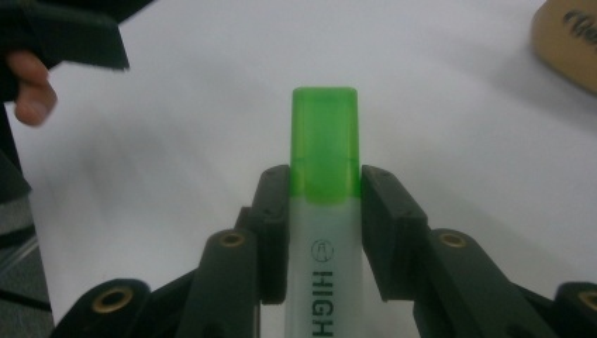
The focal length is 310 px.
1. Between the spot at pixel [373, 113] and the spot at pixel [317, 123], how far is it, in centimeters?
10.6 cm
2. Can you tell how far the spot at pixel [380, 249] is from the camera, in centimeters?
7.7 cm
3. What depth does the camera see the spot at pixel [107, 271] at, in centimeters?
18.1 cm
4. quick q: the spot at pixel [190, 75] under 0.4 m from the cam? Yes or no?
yes
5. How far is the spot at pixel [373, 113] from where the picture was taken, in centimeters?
18.4 cm
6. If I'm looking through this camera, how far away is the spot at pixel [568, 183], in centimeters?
13.8 cm
